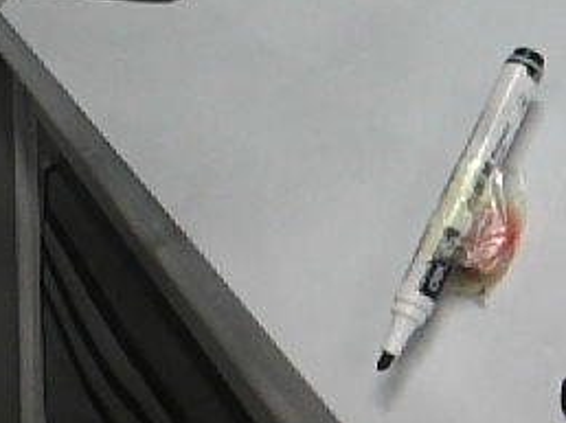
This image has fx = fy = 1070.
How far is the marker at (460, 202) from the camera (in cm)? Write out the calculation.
Real span: about 13.5 cm
Edges: (382, 368), (532, 51)
Span in pixels = sqrt((532 - 382)^2 + (368 - 51)^2) = 351 px
Distance = focal length * real span / span in pixels = 1070 * 13.5 / 351 = 41.2 cm
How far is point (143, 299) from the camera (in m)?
0.657
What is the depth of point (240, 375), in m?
0.453
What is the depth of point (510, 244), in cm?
39.7
